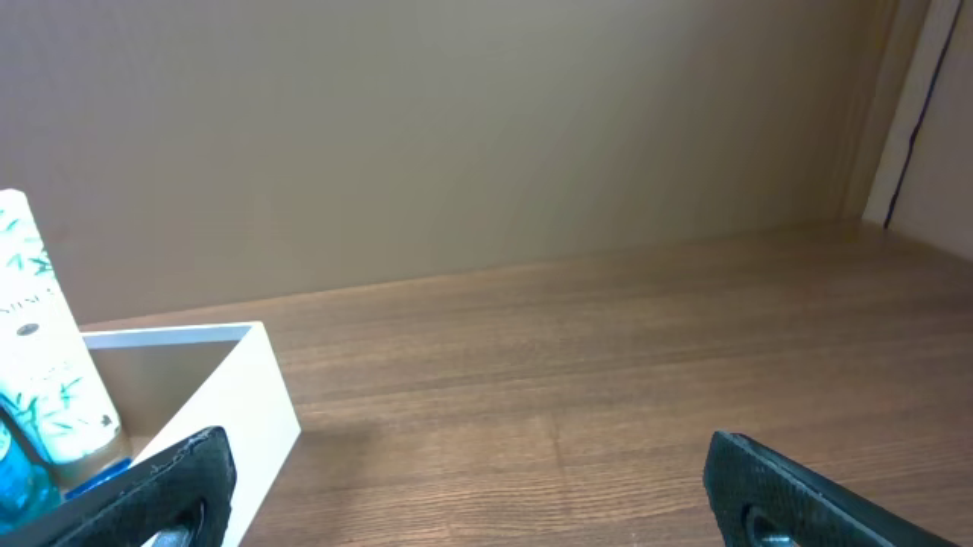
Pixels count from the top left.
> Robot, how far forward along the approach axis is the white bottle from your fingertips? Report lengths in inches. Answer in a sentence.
Only counting the approach direction, the white bottle is forward of the fingertip plane by 7.6 inches.
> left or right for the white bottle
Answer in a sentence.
Relative to my fingers, the white bottle is on my left.
